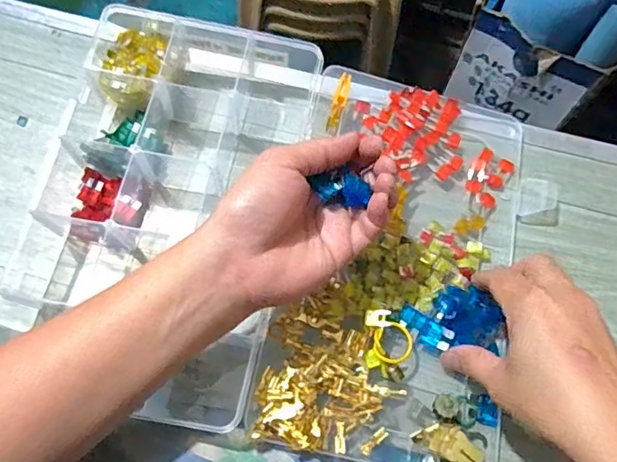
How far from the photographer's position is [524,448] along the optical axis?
13.17 inches

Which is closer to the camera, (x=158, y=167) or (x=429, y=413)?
(x=429, y=413)

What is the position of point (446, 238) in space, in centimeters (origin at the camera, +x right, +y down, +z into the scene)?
(10.0, 0.6, 37.8)

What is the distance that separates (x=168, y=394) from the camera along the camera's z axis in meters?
0.339

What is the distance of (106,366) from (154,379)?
0.027 metres

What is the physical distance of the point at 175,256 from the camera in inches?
10.69

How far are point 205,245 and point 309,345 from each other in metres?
0.110

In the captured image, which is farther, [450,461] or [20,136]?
[20,136]

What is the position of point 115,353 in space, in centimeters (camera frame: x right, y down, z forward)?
(-9.7, 6.1, 25.4)

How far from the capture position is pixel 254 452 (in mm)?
314

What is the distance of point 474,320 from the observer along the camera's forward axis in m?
0.355

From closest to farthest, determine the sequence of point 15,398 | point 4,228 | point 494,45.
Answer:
point 15,398 < point 4,228 < point 494,45

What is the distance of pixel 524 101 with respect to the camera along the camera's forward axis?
1056 millimetres

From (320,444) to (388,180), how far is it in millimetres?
166

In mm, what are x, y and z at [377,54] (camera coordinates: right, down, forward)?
(133, -342, 1021)

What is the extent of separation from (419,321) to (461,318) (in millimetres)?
29

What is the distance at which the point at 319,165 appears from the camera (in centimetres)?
29.6

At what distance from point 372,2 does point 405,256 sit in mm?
701

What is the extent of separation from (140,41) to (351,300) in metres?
0.250

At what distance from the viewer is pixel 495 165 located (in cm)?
40.8

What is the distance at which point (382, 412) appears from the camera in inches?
13.15

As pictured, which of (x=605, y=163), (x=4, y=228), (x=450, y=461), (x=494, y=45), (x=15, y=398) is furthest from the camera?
(x=494, y=45)
